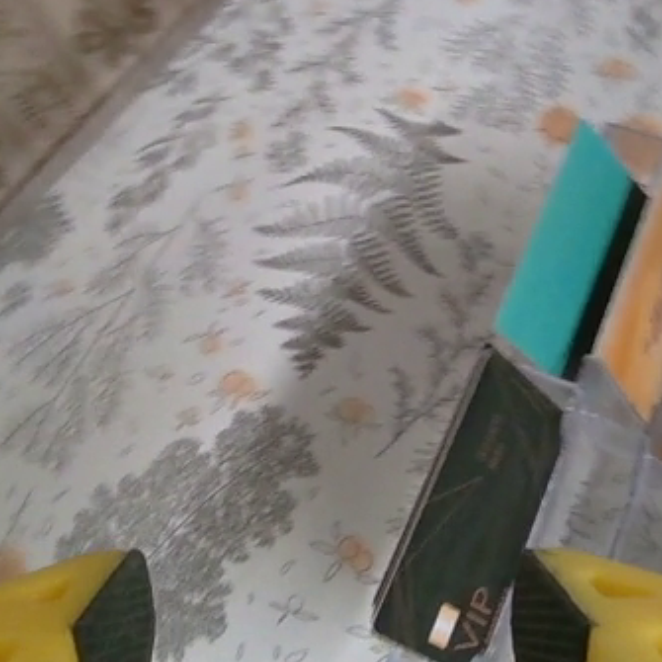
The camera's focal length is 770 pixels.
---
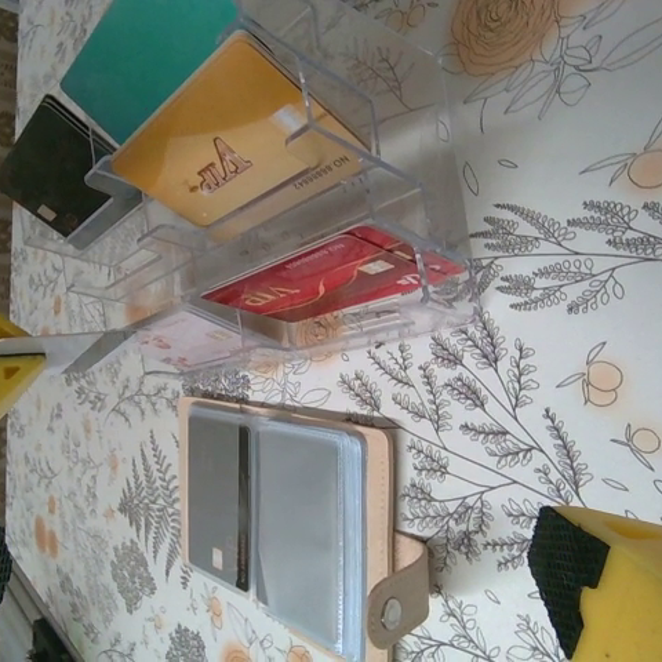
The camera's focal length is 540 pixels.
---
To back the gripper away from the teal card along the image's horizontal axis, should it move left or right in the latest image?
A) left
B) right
B
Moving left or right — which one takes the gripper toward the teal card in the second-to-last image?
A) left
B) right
B
